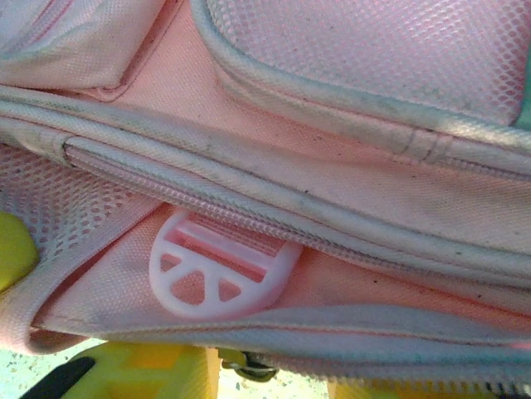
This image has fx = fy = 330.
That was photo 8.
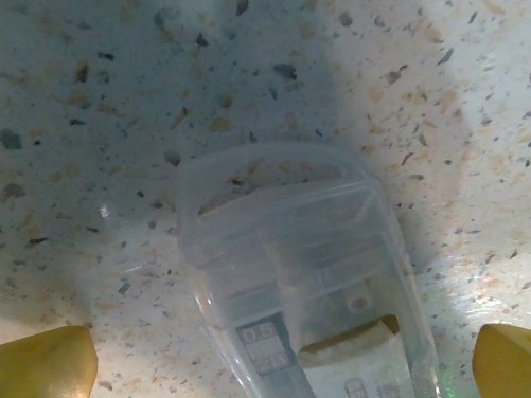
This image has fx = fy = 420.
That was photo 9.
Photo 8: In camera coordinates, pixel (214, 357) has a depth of 0.081 meters.
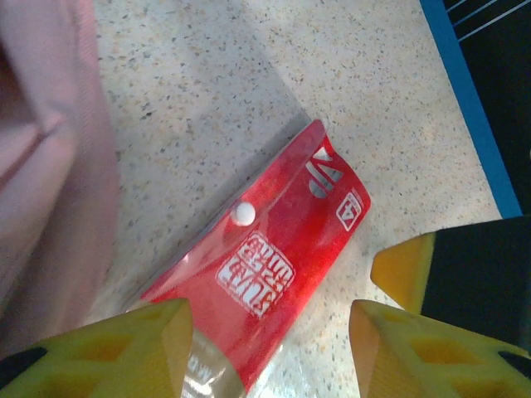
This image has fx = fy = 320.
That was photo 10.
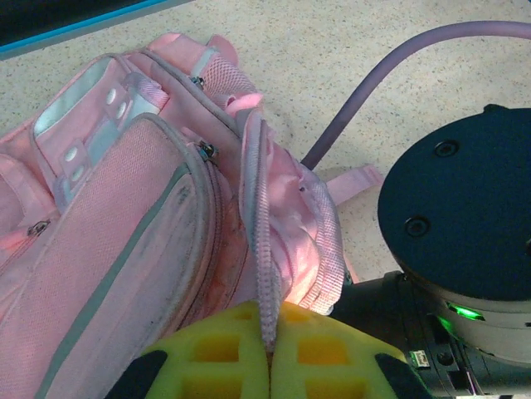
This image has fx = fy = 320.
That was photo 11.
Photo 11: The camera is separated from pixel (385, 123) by 0.396 meters.
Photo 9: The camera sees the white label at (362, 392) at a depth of 0.095 meters.
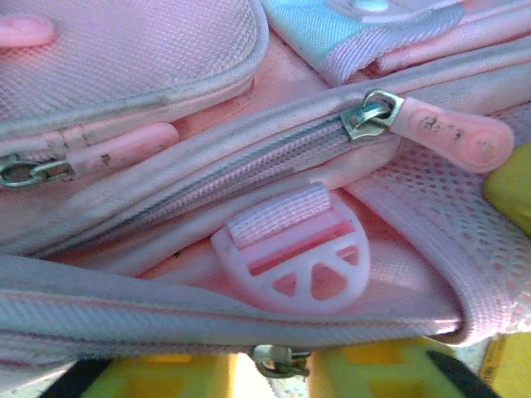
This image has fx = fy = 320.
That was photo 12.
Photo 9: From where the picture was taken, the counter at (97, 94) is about 0.072 meters away.
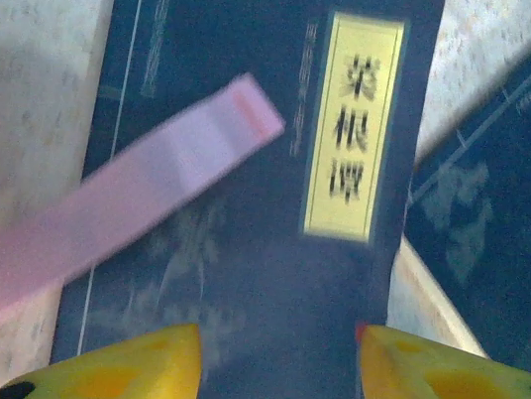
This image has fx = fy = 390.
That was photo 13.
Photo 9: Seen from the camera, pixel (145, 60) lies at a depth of 0.070 meters.
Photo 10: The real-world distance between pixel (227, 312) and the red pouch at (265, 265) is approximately 0.032 meters.
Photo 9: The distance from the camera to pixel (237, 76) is 0.074 meters.
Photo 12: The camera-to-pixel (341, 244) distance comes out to 0.077 meters.
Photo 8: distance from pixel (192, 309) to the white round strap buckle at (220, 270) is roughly 0.012 meters
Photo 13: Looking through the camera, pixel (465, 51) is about 0.225 meters away.
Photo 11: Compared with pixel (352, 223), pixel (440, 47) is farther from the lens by 0.087 meters.
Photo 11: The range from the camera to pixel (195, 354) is 0.065 meters.
